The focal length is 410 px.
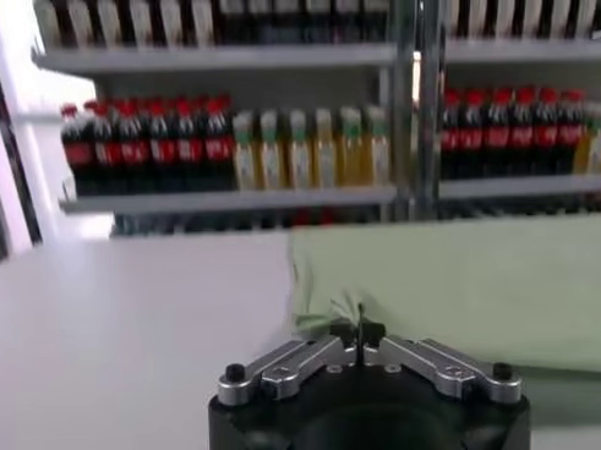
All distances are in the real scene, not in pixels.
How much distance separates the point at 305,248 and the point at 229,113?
75.1 cm

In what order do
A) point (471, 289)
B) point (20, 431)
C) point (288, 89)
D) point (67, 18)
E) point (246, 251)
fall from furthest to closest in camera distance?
point (288, 89)
point (67, 18)
point (246, 251)
point (471, 289)
point (20, 431)

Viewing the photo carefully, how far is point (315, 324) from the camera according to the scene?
13.74 inches

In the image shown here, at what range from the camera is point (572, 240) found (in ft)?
1.59

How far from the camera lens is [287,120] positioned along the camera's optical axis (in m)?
1.11

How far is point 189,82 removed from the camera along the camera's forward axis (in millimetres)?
1336

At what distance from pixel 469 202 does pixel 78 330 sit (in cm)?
123.1

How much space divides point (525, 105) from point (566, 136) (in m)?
0.15

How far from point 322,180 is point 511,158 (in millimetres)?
532

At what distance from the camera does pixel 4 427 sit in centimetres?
26.6

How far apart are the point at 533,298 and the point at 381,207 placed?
3.148 ft

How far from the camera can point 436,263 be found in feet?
1.48

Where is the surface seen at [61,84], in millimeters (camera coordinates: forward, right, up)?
(1648, -927, 546)

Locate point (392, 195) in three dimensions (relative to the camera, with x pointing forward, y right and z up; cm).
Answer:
(108.3, 25.1, 8.1)

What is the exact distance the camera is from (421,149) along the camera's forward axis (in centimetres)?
95.5

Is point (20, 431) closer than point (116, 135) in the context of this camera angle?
Yes

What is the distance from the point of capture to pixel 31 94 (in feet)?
5.51

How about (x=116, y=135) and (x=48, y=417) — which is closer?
(x=48, y=417)

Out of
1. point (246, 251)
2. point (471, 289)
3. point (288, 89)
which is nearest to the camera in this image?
point (471, 289)

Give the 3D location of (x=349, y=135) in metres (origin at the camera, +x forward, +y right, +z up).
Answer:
(1.076, 0.133, 0.239)

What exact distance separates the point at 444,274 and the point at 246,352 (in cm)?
22.9

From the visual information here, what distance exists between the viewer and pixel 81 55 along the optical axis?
1.01 metres
